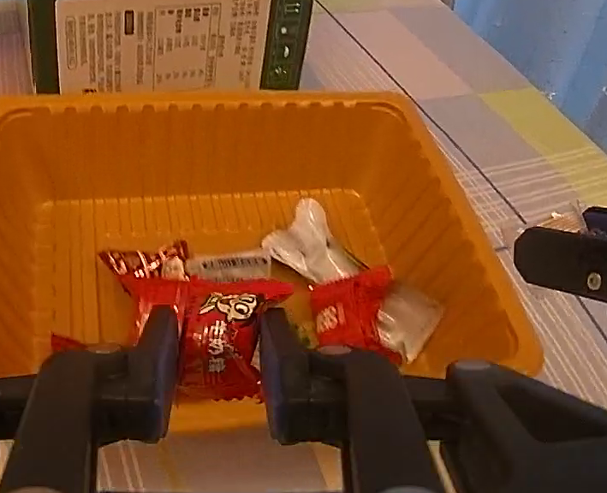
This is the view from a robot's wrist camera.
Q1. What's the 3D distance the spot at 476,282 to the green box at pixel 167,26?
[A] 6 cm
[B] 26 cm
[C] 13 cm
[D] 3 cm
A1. [B]

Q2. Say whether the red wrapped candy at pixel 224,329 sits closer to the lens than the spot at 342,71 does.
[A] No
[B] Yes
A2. [B]

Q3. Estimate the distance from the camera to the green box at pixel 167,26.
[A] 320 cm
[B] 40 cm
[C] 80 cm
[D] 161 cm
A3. [B]

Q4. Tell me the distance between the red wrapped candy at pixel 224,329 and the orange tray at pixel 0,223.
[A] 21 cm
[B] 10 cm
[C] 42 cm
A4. [A]

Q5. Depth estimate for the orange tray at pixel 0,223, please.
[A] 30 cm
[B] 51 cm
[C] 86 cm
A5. [A]

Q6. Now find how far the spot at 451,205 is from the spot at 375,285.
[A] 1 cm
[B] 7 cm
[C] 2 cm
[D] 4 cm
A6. [B]

